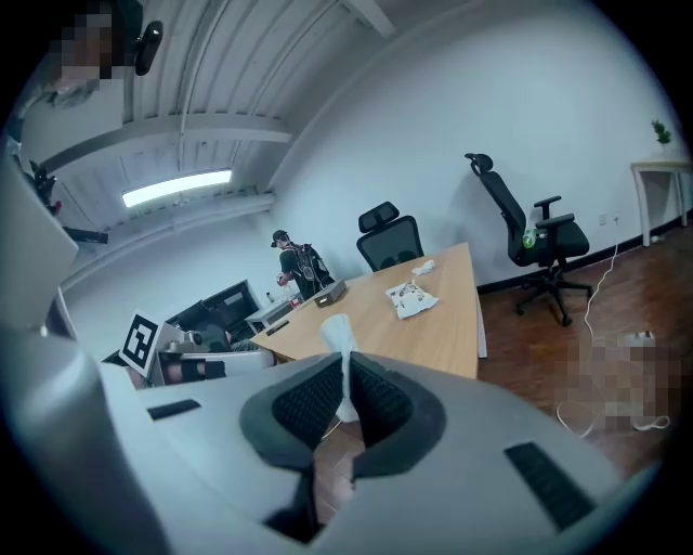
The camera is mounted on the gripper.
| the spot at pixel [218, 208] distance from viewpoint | 82.6in. |
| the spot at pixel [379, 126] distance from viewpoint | 52.4in. |
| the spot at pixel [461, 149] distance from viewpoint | 40.8in. |
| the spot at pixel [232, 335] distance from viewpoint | 87.4in. |
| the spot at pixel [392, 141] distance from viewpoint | 52.8in. |
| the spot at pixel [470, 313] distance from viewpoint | 11.4in. |
